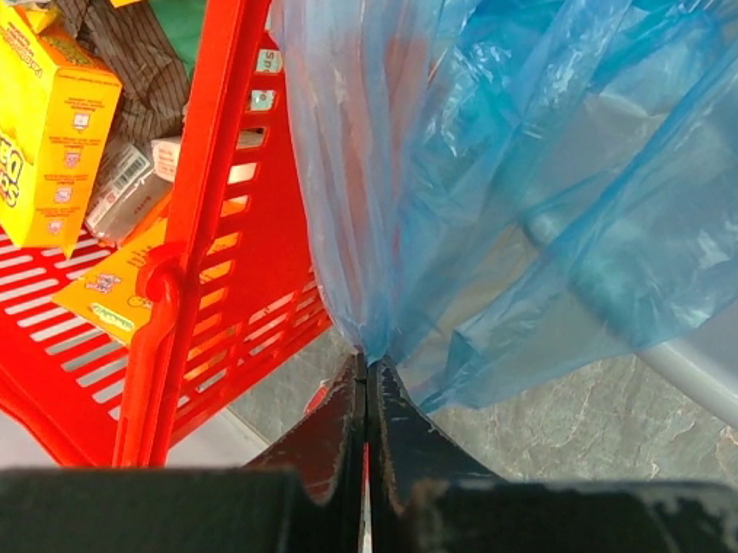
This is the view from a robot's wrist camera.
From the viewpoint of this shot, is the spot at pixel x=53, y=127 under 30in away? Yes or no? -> yes
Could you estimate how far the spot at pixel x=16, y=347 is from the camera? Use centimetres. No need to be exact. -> 34cm, roughly.
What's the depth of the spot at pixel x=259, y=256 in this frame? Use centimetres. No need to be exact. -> It's about 29cm away.
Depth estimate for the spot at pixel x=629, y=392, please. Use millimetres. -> Roughly 366mm from the viewpoint.
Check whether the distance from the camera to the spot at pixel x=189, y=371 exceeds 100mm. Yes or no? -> yes
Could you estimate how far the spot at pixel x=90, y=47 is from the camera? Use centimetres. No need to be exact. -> I'd estimate 34cm.
